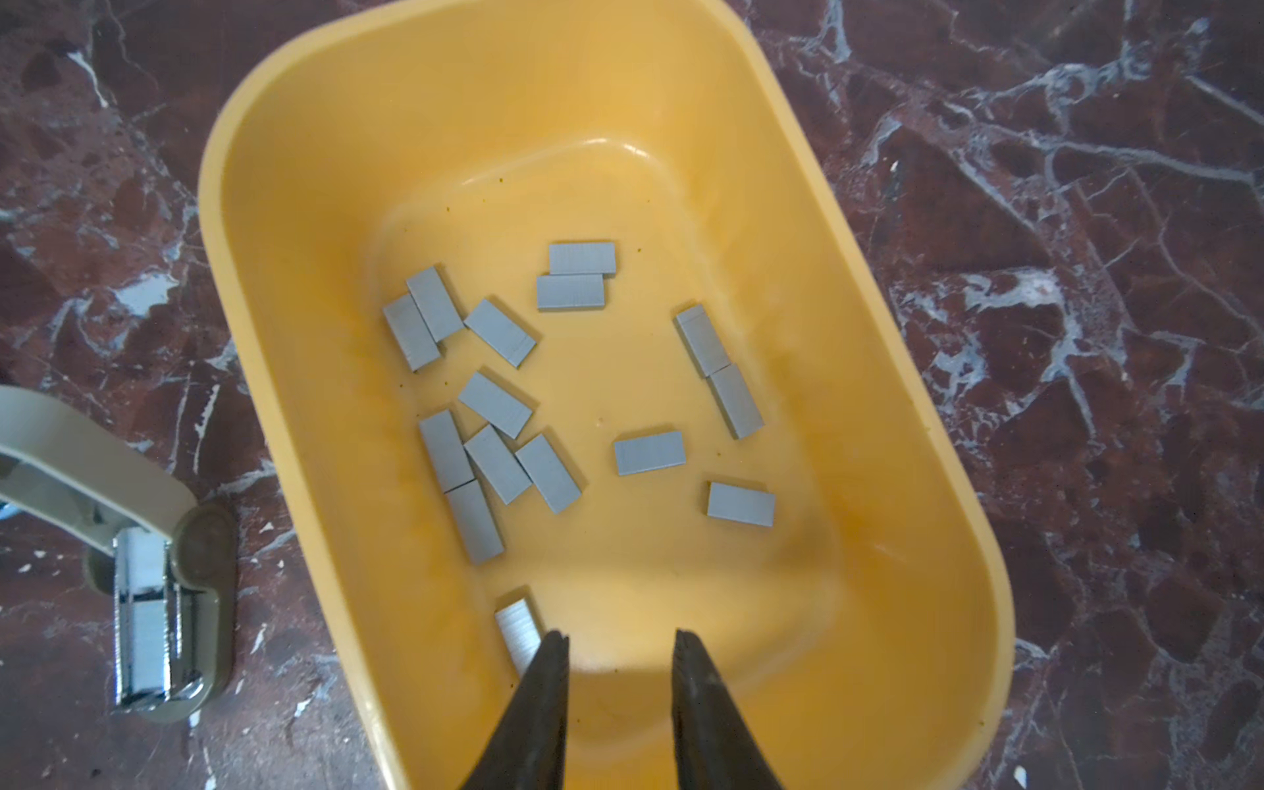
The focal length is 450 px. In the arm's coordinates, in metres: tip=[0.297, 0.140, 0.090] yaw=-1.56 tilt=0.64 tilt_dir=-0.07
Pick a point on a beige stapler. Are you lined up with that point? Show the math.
Beige stapler: pixel (147, 602)
Where the gripper would land if lowered vertically: (599, 575)
Error right in the picture ≈ -0.148 m
Error up in the picture ≈ -0.002 m
Picture right, in the arm's axes = (cos(yaw), sin(yaw)) = (cos(-1.56), sin(-1.56)) = (0.011, -1.000)
Picture up, in the arm's axes = (-sin(yaw), cos(yaw)) = (1.000, 0.011)
Move = error right × picture right + error up × picture up = -0.148 × (0.011, -1.000) + (-0.002) × (1.000, 0.011) = (-0.004, 0.148) m
Target = tip + move = (0.297, 0.140) + (-0.004, 0.148) = (0.293, 0.288) m
Distance to move = √((-0.004)² + 0.148²) = 0.148 m
Lined up (within 0.02 m)? 0.148 ≥ 0.02, so no
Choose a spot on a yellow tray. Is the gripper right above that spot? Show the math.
Yellow tray: pixel (226, 273)
Where the gripper would land if lowered vertically: (599, 575)
Error right in the picture ≈ -0.098 m
Error up in the picture ≈ 0.083 m
Picture right, in the arm's axes = (cos(yaw), sin(yaw)) = (cos(-1.56), sin(-1.56)) = (0.011, -1.000)
Picture up, in the arm's axes = (-sin(yaw), cos(yaw)) = (1.000, 0.011)
Move = error right × picture right + error up × picture up = -0.098 × (0.011, -1.000) + 0.083 × (1.000, 0.011) = (0.082, 0.099) m
Target = tip + move = (0.297, 0.140) + (0.082, 0.099) = (0.379, 0.239) m
Distance to move = √(0.082² + 0.099²) = 0.129 m
Lined up (within 0.02 m)? 0.129 ≥ 0.02, so no
